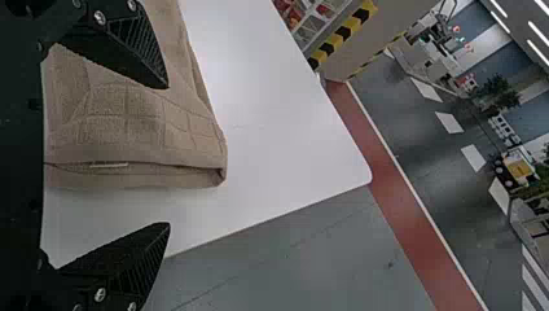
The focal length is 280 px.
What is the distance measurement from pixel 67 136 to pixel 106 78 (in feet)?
0.210

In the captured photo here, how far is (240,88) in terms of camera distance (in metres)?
0.454

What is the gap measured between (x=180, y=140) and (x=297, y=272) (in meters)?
1.293

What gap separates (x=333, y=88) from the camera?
120.73 inches

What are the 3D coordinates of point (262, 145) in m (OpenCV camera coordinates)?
(-0.024, -0.013, 0.417)

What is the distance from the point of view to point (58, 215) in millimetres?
216

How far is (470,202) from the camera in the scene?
13.592 ft

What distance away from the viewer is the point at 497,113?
9275mm

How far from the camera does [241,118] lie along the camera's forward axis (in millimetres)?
417

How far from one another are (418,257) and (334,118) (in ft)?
7.161

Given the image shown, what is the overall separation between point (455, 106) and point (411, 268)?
25.693ft

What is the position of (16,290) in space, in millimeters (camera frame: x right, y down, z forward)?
(-82, 43, 88)

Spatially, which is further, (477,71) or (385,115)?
(477,71)

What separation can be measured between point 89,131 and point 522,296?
15.459 ft

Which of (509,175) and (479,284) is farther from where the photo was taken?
(509,175)

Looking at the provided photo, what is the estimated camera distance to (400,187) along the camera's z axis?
280.5 centimetres

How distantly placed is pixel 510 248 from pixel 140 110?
557.4cm

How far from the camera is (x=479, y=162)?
6.284 metres

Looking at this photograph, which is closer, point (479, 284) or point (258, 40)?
point (258, 40)

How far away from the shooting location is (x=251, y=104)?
452 mm

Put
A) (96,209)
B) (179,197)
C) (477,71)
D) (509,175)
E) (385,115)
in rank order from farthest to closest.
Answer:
1. (477,71)
2. (509,175)
3. (385,115)
4. (179,197)
5. (96,209)

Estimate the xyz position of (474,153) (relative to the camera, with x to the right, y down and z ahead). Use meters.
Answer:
(4.541, -0.018, 6.467)

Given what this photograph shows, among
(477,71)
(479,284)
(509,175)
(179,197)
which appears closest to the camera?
(179,197)
